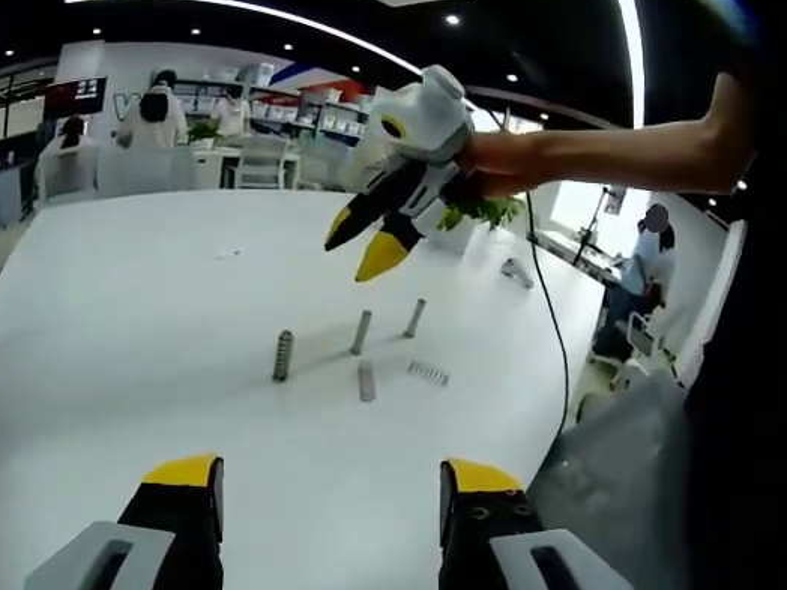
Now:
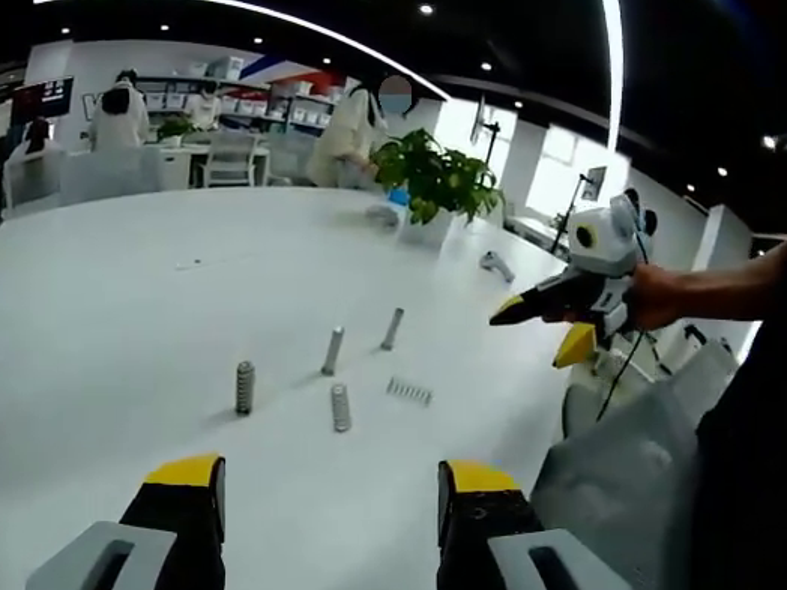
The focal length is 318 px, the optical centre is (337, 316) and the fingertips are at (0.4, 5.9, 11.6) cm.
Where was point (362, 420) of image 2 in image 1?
[385, 393]
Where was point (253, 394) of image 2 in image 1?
[290, 361]
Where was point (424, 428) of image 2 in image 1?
[440, 408]
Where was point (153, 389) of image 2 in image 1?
[194, 356]
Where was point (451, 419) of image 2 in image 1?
[465, 404]
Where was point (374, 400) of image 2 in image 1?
[397, 377]
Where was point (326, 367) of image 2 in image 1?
[354, 347]
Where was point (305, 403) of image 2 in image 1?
[335, 375]
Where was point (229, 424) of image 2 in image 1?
[264, 389]
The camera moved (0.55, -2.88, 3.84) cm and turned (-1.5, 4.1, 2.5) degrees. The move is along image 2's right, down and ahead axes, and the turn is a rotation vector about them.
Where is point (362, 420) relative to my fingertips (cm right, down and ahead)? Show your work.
Same point in image 1: (385, 393)
Lens distortion: small
With the camera's turn undone = (385, 393) rotated by (1.5, -4.1, -2.5) degrees = (365, 382)
Parallax in y = 382 - 420 = -38 px
Pixels from centre = 382 - 316 = 66 px
Depth = (focal length · move down - pixels from centre · move ahead) / parallax = (318 · (-2.88) - 66 · 3.84) / (-38) = (-915.84 - 253.44) / (-38) = -1169.28 / (-38) = 30.8 cm
Right of the camera ≈ 2.5 cm
Down from the camera ≈ 10.4 cm
From the fingertips = (right, down, depth) - fingertips = (2.5, 10.4, 30.8) - (0.4, 5.9, 11.6) = (2.1, 4.5, 19.2) cm
Between the fingers? no
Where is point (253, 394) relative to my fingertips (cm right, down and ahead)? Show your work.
Same point in image 1: (290, 361)
Lens distortion: small
With the camera's turn undone = (290, 361) rotated by (1.5, -4.1, -2.5) degrees = (269, 356)
Parallax in y = 356 - 394 = -38 px
Pixels from centre = 356 - 316 = 40 px
Depth = (focal length · move down - pixels from centre · move ahead) / parallax = (318 · (-2.88) - 40 · 3.84) / (-38) = (-915.84 - 153.6) / (-38) = -1069.44 / (-38) = 28.1 cm
Right of the camera ≈ -7.8 cm
Down from the camera ≈ 7.2 cm
From the fingertips = (right, down, depth) - fingertips = (-7.8, 7.2, 28.1) - (0.4, 5.9, 11.6) = (-8.2, 1.3, 16.5) cm
Between the fingers? no
